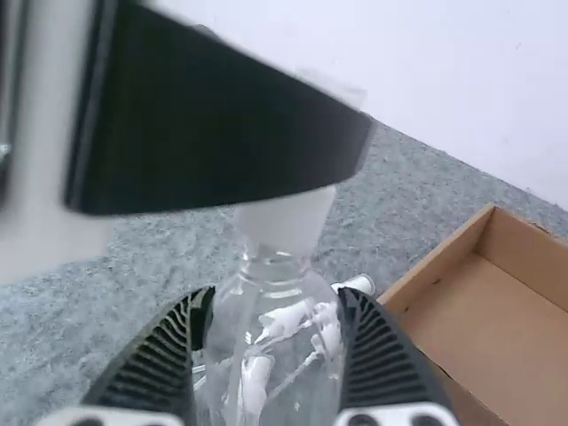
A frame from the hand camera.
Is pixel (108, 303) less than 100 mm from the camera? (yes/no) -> No
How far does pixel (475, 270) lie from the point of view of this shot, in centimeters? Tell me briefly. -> Pixel (475, 270) appears at a camera distance of 33.0 cm.
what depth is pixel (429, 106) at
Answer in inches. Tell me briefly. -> Pixel (429, 106) is at a depth of 17.7 in.
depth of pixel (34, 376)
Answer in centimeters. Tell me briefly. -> In this image, the depth of pixel (34, 376) is roughly 23.3 cm.
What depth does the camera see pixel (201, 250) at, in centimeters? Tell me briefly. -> Looking through the camera, pixel (201, 250) is about 30.6 cm away.
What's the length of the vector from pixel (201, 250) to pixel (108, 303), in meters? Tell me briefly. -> Pixel (108, 303) lies at a distance from pixel (201, 250) of about 0.072 m.
